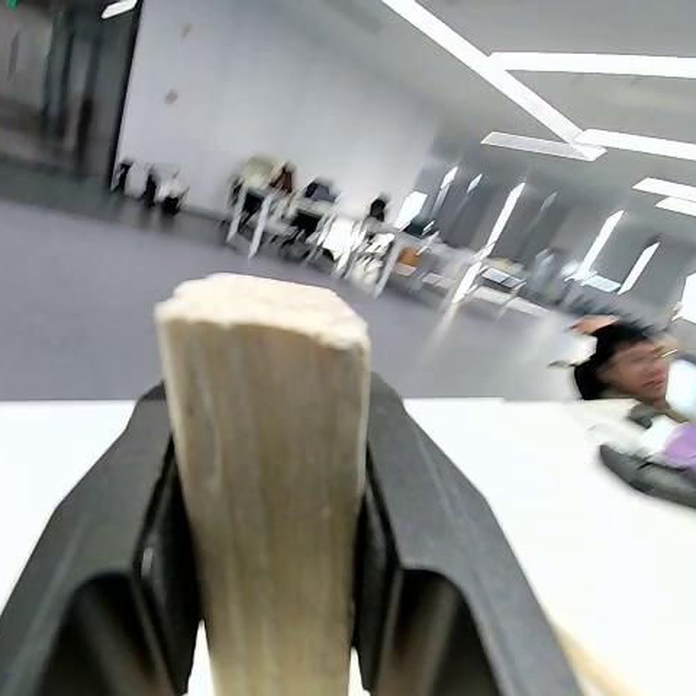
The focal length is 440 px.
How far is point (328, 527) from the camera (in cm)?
6.2
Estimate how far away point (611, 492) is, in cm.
65.0
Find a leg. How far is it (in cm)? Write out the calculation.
Position in the image: (263, 479)
Edge pixels: (181, 484), (364, 484)
Apparent span = 364 - 181 = 183 px
True span ≈ 2.6 cm
Depth = focal length · true span / apparent span = 440 · 2.6 / 183 = 6.3 cm
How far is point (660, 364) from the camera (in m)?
1.147
